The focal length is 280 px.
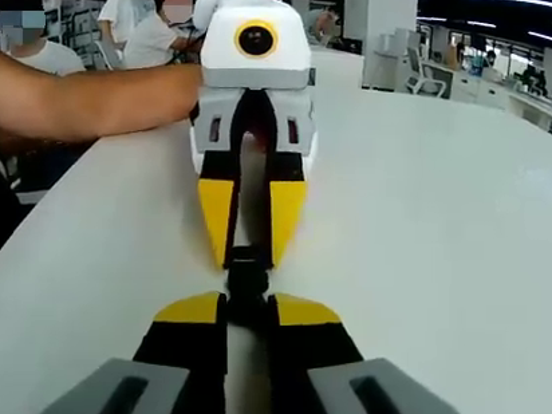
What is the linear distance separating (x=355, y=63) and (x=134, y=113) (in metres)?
2.038

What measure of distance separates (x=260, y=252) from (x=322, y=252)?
0.129 feet

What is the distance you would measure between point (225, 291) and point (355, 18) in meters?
5.492

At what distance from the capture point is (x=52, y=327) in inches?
3.94

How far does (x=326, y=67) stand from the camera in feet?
6.304

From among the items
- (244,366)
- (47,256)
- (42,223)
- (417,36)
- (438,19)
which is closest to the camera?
(244,366)

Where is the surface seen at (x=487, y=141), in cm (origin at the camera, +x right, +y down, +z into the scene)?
(40.9, -10.9, 42.2)

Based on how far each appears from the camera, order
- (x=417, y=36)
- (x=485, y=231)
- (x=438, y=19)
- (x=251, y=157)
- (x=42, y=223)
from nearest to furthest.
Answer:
(x=42, y=223) < (x=485, y=231) < (x=251, y=157) < (x=417, y=36) < (x=438, y=19)

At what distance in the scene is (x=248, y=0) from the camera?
0.528 feet

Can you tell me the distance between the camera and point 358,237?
0.186m

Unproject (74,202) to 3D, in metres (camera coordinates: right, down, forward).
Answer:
(-0.163, 0.001, 0.189)

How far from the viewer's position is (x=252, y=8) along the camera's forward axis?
0.153 meters

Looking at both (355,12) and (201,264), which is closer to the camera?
(201,264)

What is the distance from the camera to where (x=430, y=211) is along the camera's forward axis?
21.8cm

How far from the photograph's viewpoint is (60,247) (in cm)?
14.7

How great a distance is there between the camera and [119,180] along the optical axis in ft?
0.739

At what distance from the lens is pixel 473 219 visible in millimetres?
209

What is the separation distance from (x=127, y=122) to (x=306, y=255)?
27.3 cm

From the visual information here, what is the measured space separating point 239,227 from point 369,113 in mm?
390

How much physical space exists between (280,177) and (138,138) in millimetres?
231

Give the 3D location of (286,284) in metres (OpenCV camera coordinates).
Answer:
(0.006, 0.042, 0.150)

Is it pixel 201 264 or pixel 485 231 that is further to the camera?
pixel 485 231

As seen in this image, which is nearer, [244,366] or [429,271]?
[244,366]
